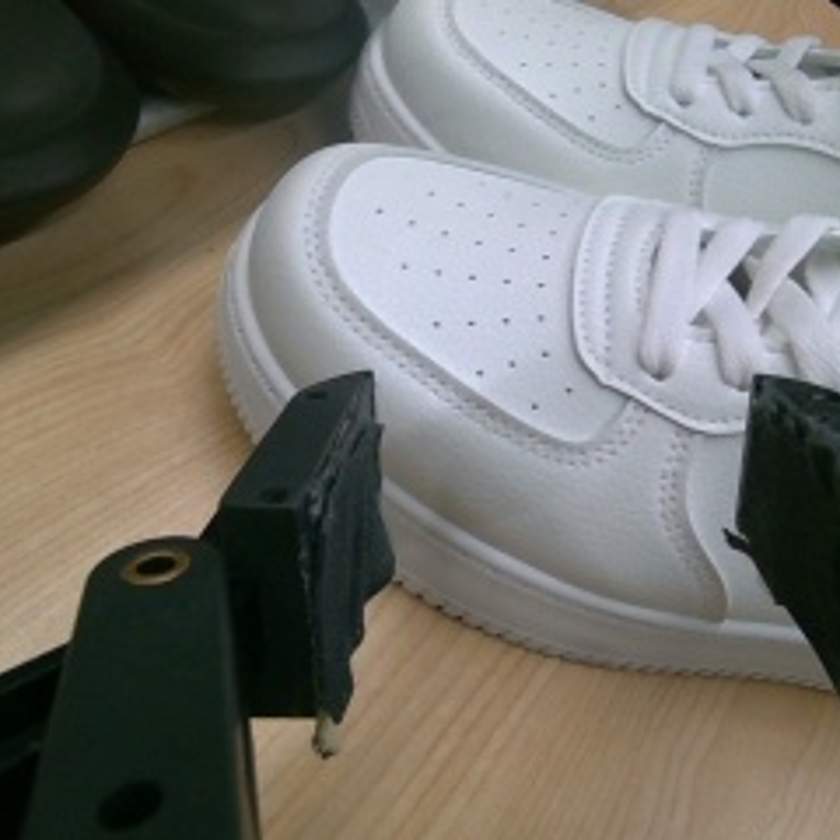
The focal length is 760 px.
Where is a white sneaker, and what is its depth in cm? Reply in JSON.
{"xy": [554, 334], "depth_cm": 15.3}
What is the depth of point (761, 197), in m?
0.199
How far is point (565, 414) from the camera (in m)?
0.150
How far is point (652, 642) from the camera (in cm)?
17.1
